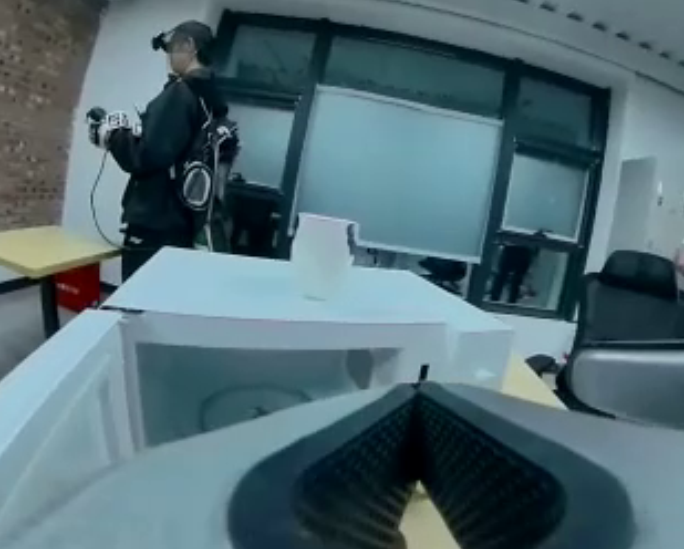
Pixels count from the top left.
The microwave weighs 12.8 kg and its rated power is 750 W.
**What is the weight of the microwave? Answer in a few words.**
12.8 kg

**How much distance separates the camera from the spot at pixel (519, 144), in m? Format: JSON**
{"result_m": 2.30}

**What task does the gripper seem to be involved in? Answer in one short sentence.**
It seems to be working with an open microwave and a white cup, perhaps to put the cup inside.

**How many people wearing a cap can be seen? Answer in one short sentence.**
There is one person wearing a cap.

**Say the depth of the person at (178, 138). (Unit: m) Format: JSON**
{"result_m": 1.16}

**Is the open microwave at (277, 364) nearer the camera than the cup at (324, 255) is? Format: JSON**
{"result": false}

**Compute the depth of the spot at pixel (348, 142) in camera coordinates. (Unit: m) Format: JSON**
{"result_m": 2.43}

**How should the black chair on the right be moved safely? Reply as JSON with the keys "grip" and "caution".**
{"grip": "hold it firmly by the backrest", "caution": "move it slowly and keep it clear of nearby furniture"}

